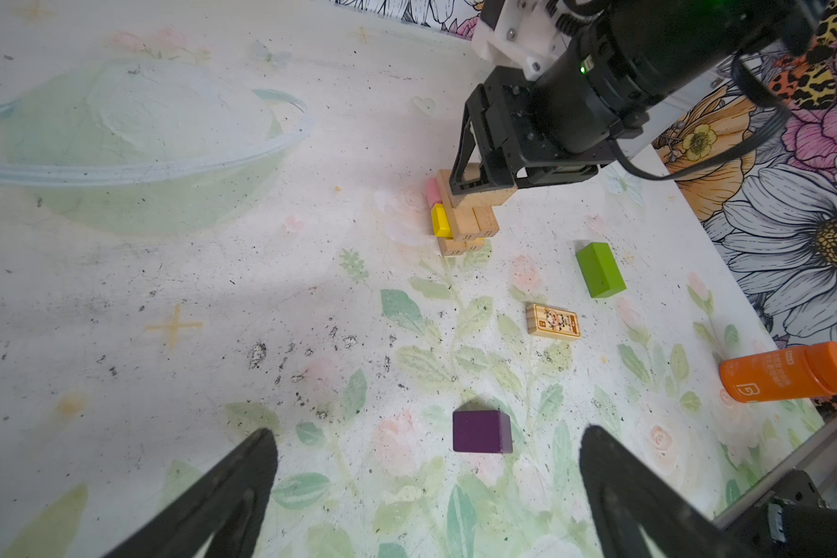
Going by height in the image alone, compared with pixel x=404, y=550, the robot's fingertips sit higher.
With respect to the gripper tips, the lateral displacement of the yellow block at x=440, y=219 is 13 millimeters to the right.
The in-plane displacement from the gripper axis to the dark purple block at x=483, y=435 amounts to 45 millimeters to the right and 142 millimeters down.
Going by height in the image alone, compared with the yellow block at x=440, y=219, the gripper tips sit lower.
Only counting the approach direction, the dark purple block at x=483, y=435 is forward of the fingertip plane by 111 millimeters.
